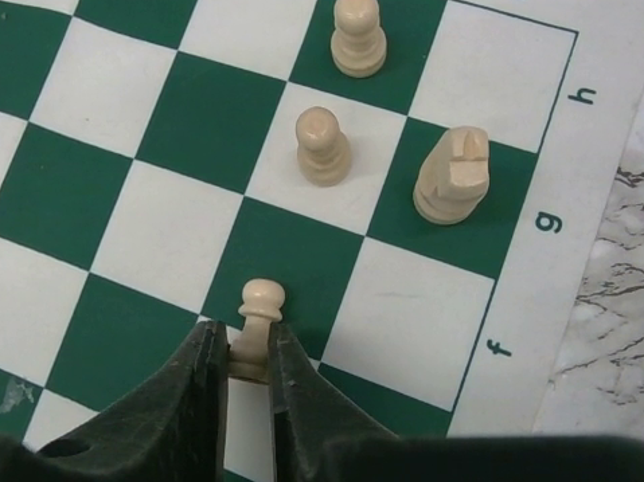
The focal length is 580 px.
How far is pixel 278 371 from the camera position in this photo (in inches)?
4.19

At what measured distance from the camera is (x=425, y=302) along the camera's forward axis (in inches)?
6.36

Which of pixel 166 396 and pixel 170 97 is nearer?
pixel 166 396

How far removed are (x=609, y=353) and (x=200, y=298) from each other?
0.362 feet

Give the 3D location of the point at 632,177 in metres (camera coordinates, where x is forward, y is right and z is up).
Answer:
(0.165, 0.083, 0.017)

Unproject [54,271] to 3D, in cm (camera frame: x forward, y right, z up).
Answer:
(17.0, -8.1, -0.9)

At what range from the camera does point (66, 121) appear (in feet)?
0.587

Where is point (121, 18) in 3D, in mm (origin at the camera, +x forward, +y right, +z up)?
(184, -64, 72)

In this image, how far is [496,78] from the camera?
0.564ft

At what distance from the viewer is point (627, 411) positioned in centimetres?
15.4

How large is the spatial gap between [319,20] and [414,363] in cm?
10.5

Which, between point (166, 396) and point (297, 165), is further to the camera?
point (297, 165)

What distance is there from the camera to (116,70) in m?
0.181

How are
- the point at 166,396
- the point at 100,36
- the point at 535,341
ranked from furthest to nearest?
the point at 100,36
the point at 535,341
the point at 166,396

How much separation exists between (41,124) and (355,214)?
10.4 centimetres

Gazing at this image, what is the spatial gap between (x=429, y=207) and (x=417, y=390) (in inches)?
1.92

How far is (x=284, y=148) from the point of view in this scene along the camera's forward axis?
172mm

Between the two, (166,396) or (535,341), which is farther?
(535,341)

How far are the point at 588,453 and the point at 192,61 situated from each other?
0.556ft

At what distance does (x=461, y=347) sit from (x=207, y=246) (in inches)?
2.99

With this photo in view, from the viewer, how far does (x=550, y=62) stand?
0.564 ft

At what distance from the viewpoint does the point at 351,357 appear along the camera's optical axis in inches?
6.30

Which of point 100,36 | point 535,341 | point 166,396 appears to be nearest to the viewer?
point 166,396
